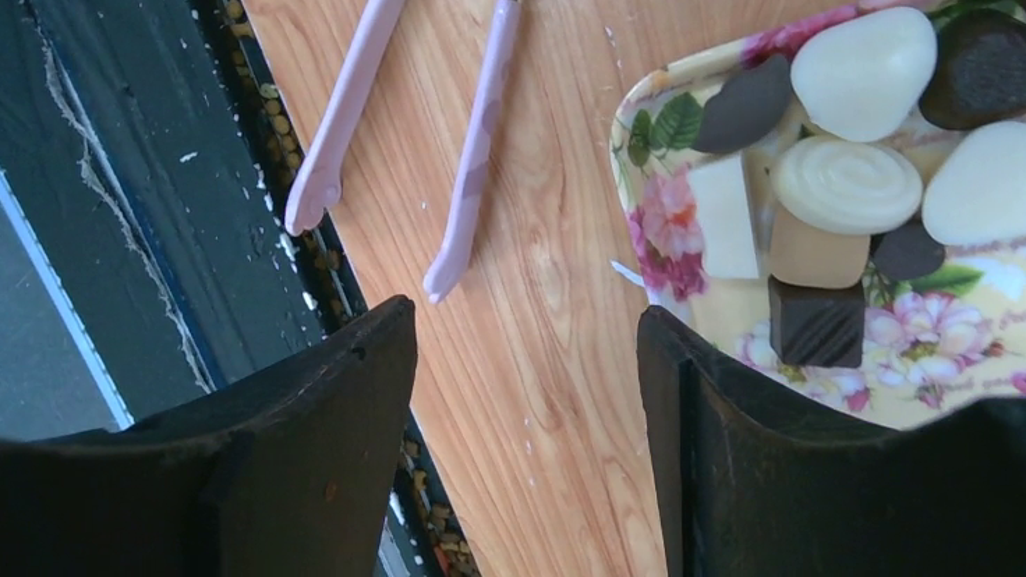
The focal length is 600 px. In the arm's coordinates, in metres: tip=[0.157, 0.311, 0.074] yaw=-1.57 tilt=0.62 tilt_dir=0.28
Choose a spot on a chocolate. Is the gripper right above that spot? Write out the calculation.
Chocolate: pixel (818, 315)
Going straight down, the gripper lands at: (566, 243)
Gap right in the image ≈ 0.079 m
Gap up in the image ≈ -0.013 m
Image right, in the arm's axes = (cos(yaw), sin(yaw)) = (cos(-1.57), sin(-1.57)) = (0.001, -1.000)
Image up, in the arm's axes = (-sin(yaw), cos(yaw)) = (1.000, 0.001)
Move = gap right × image right + gap up × image up = 0.079 × (0.001, -1.000) + (-0.013) × (1.000, 0.001) = (-0.013, -0.079) m
Goal = tip + move = (0.157, 0.311) + (-0.013, -0.079) = (0.144, 0.232) m
Length of the move = √((-0.013)² + (-0.079)²) = 0.080 m
Lined up (within 0.02 m)? 0.080 ≥ 0.02, so no
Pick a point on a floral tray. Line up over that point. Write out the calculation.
Floral tray: pixel (1021, 322)
Going straight down, the gripper lands at: (566, 243)
Gap right in the image ≈ 0.138 m
Gap up in the image ≈ -0.016 m
Image right, in the arm's axes = (cos(yaw), sin(yaw)) = (cos(-1.57), sin(-1.57)) = (0.001, -1.000)
Image up, in the arm's axes = (-sin(yaw), cos(yaw)) = (1.000, 0.001)
Move = gap right × image right + gap up × image up = 0.138 × (0.001, -1.000) + (-0.016) × (1.000, 0.001) = (-0.016, -0.138) m
Goal = tip + move = (0.157, 0.311) + (-0.016, -0.138) = (0.141, 0.173) m
Length of the move = √((-0.016)² + (-0.138)²) = 0.139 m
Lined up to begin with (within 0.02 m)? 0.139 ≥ 0.02, so no
